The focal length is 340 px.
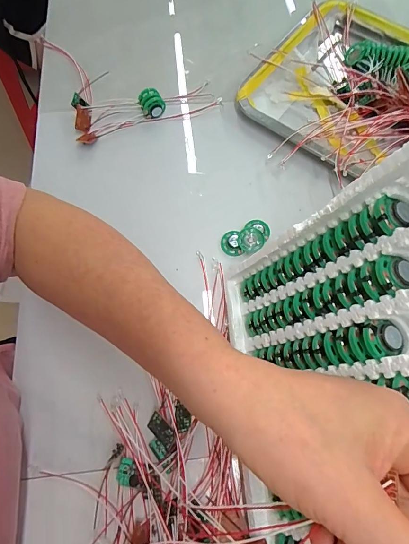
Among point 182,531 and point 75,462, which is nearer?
point 182,531

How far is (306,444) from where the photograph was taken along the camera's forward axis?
14.2 cm

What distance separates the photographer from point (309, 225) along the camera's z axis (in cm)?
24.2

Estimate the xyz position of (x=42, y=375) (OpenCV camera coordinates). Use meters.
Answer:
(-0.150, 0.095, 0.317)

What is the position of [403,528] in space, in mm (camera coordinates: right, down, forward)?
(73, 94, 132)

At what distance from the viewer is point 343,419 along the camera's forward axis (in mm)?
150

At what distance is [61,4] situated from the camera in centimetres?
73.8

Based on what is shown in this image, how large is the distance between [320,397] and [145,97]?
0.39 meters

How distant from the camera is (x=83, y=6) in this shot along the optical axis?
28.82 inches

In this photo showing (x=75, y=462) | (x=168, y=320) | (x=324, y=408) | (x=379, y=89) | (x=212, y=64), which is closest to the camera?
(x=324, y=408)

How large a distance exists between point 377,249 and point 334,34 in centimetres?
44.8

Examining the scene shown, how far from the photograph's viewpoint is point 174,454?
0.978ft

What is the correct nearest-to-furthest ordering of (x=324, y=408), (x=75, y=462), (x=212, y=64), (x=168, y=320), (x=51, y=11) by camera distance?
(x=324, y=408), (x=168, y=320), (x=75, y=462), (x=212, y=64), (x=51, y=11)

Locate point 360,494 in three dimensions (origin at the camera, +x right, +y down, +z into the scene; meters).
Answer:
(0.060, 0.085, 0.136)

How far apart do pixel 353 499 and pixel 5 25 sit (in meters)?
1.10

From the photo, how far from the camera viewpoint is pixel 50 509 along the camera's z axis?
28.7 centimetres

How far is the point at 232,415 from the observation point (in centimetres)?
15.2

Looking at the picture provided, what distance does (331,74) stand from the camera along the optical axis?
42.9 centimetres

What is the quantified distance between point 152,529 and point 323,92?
511mm

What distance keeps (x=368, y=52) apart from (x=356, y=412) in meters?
0.47

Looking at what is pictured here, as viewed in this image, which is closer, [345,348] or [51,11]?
[345,348]

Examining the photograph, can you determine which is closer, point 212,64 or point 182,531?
point 182,531

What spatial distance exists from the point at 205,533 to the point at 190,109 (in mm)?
442
